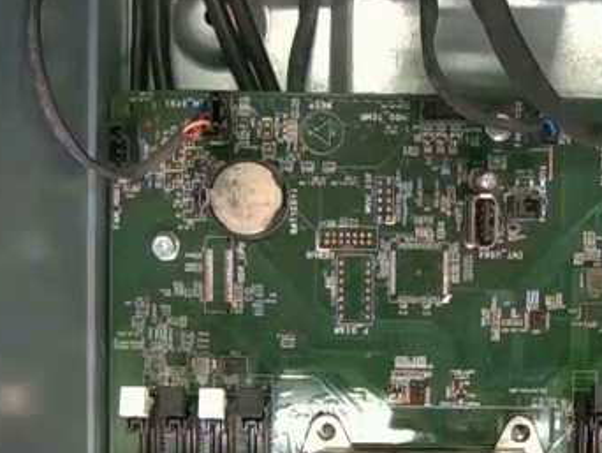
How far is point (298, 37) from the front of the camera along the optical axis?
214 millimetres

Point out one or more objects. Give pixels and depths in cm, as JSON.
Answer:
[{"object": "coin battery", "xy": [245, 198], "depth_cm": 19.8}, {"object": "green motherboard", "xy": [572, 252], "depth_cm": 19.4}]

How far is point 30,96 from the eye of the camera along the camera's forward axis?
0.554 feet

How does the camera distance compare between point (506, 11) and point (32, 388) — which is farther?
point (32, 388)

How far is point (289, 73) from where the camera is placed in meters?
0.214

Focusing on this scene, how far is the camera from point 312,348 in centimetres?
20.3

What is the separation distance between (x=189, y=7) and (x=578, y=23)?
12.0 centimetres

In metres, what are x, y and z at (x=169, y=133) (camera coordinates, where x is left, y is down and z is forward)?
(0.037, -0.027, 0.206)

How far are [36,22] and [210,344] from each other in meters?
0.096

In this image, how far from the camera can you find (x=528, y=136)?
0.639 ft

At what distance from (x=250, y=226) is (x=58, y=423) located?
0.070 m

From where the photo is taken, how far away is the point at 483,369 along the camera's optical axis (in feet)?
0.649

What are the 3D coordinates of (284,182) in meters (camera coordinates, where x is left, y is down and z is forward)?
(0.004, -0.012, 0.200)

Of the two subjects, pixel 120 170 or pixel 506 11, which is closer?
pixel 506 11

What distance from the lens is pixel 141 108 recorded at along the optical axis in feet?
0.679

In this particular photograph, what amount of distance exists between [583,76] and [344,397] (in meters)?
0.121

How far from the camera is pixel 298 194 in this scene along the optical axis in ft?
0.664

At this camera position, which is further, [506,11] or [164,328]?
[164,328]
